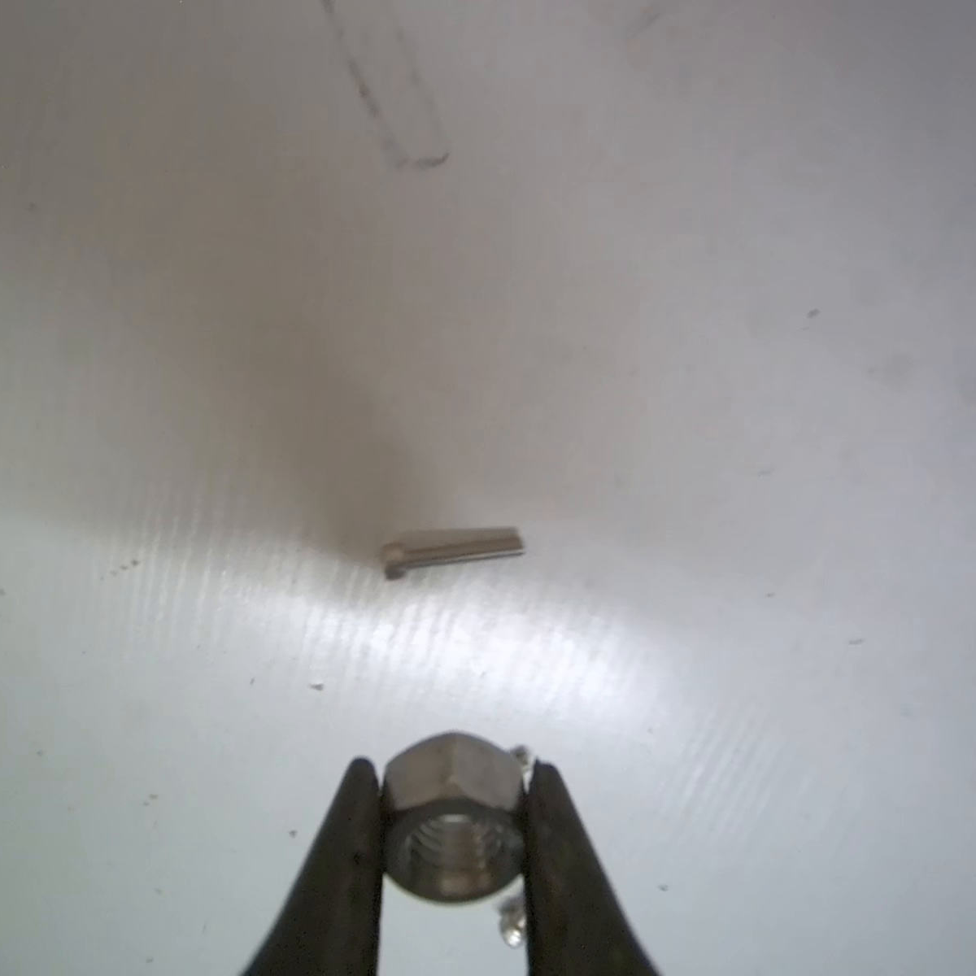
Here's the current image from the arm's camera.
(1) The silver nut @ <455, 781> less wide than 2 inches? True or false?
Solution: true
